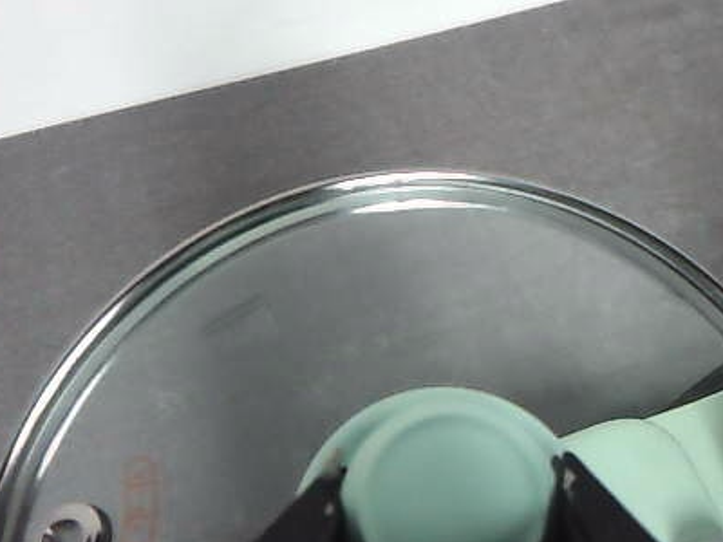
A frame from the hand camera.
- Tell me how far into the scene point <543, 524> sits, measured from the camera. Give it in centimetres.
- About 10.3 cm from the camera.
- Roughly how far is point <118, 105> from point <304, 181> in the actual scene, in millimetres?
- Best guess: 130 mm.
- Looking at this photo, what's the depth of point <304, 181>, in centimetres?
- 51.6 cm or so.
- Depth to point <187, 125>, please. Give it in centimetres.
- Roughly 53.8 cm from the viewpoint.
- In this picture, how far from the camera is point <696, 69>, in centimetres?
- Point <696, 69> sits about 55.7 cm away.
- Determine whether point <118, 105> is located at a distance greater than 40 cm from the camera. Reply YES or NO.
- YES.
